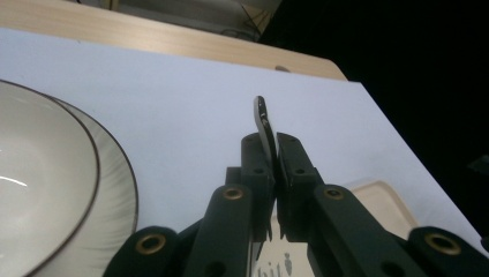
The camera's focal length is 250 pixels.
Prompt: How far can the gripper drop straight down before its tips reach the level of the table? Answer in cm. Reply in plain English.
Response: I'd estimate 14.0 centimeters.

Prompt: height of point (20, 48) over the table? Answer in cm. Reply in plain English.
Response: It's 0.0 centimeters up.

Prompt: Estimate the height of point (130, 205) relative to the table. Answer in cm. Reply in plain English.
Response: It's 3.3 centimeters up.

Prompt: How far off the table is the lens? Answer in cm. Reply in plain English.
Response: The camera is at 21.8 centimeters.

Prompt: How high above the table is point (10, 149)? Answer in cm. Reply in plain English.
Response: It's 1.7 centimeters up.

